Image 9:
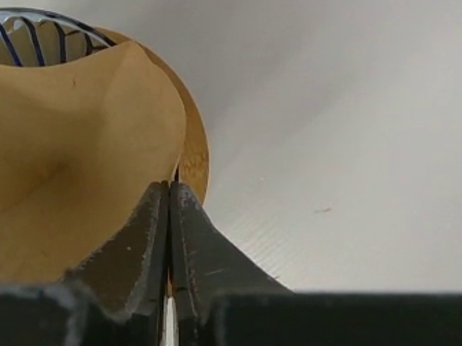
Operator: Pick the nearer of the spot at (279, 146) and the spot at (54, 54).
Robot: spot at (54, 54)
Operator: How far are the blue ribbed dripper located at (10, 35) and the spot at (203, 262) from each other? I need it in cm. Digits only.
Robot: 10.8
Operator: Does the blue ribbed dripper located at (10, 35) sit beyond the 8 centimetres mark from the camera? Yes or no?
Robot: Yes.
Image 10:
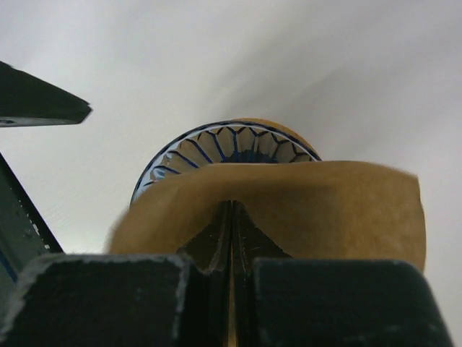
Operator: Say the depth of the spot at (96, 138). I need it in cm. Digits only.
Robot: 32.0
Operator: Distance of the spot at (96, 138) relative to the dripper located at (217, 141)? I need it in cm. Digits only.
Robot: 22.9
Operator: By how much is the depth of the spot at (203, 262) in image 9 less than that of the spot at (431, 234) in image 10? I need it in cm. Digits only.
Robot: 18.6
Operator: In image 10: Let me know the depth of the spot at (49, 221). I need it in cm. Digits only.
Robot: 33.4
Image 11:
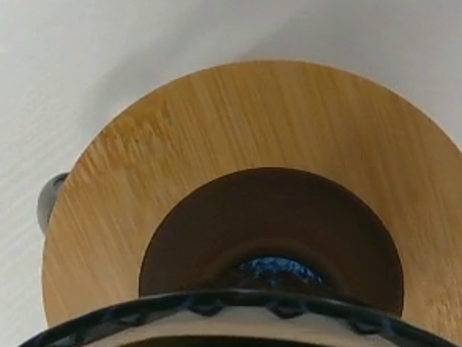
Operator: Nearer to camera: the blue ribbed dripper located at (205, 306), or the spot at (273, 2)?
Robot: blue ribbed dripper located at (205, 306)
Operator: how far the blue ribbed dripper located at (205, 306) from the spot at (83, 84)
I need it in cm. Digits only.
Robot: 17.7
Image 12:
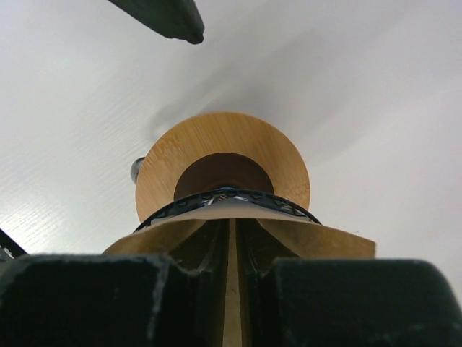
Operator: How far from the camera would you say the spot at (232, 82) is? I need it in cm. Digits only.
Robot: 27.1
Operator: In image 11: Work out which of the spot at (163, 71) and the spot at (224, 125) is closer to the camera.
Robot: spot at (224, 125)
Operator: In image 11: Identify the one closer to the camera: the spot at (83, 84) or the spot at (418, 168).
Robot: spot at (418, 168)
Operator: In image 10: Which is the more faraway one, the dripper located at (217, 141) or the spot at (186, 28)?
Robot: spot at (186, 28)
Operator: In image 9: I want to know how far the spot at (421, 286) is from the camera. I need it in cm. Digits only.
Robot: 34.3
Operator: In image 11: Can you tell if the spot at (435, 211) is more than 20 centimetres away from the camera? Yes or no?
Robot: No.
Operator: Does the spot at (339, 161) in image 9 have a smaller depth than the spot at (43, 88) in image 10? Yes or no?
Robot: No.
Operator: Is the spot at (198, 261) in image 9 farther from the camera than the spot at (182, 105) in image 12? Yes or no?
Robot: No.
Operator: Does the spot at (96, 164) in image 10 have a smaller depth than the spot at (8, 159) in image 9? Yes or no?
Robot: No.
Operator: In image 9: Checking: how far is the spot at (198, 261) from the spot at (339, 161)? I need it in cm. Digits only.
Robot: 25.7
